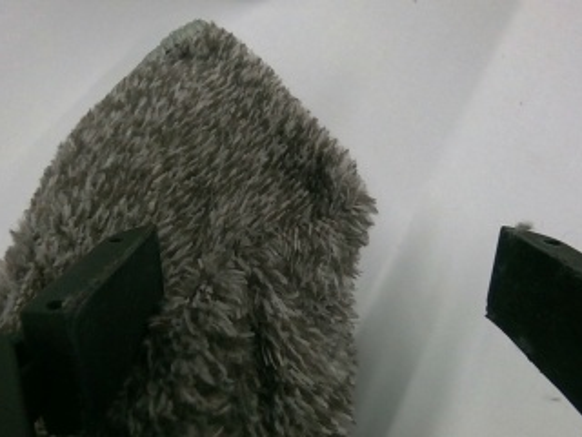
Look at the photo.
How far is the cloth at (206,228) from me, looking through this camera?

About 118 millimetres from the camera.

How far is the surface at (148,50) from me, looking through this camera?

About 158 millimetres from the camera.

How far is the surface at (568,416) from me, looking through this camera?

About 123 millimetres from the camera.

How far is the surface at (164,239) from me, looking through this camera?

About 98 millimetres from the camera.

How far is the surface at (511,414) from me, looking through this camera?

About 123 millimetres from the camera.

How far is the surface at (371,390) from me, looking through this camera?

About 122 millimetres from the camera.

